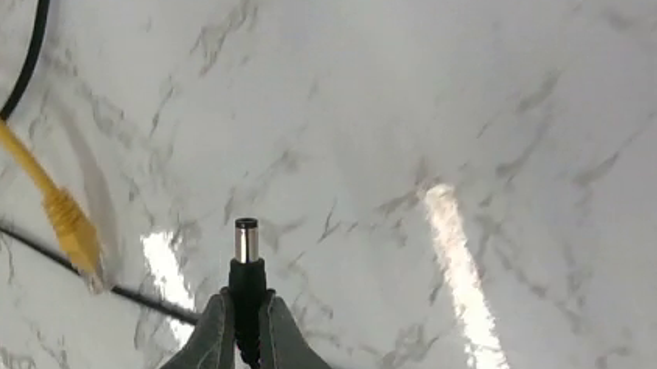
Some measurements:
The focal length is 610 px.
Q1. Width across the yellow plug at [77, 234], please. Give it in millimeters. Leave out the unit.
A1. 15

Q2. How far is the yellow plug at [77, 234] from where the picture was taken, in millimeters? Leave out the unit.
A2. 229

